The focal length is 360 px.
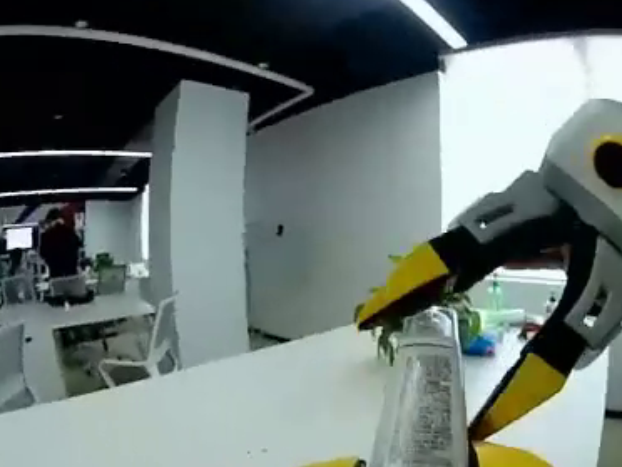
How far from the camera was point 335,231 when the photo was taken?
3310 mm

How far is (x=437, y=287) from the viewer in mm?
154

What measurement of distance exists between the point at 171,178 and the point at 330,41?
176.5cm

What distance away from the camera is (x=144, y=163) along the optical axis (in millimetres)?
5560

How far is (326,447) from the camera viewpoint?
633 mm

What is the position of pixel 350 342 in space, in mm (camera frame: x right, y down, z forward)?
(154, 442, 1393)

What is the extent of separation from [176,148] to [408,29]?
2149mm

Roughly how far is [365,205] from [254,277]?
5.725 feet

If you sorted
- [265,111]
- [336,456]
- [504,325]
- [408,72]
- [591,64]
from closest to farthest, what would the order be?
1. [336,456]
2. [504,325]
3. [591,64]
4. [408,72]
5. [265,111]

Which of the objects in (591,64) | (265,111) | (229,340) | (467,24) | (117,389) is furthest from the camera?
(265,111)

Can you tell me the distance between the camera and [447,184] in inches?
101.84

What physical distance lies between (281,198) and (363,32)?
193.4 centimetres

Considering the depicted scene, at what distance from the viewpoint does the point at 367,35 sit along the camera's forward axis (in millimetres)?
2695

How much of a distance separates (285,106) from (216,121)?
97.8 cm

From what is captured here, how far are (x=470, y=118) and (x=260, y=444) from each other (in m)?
2.61

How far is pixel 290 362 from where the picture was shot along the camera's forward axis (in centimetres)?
118.4

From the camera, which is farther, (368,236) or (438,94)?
(368,236)

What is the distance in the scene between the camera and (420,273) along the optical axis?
15.7 centimetres

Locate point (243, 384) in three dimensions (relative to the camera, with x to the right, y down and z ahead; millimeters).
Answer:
(-221, 440, 991)

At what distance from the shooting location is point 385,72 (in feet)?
9.82

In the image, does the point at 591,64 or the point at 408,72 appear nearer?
the point at 591,64

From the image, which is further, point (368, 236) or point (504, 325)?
point (368, 236)

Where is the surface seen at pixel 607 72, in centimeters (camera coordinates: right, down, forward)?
(191.5, -124.6, 162.4)
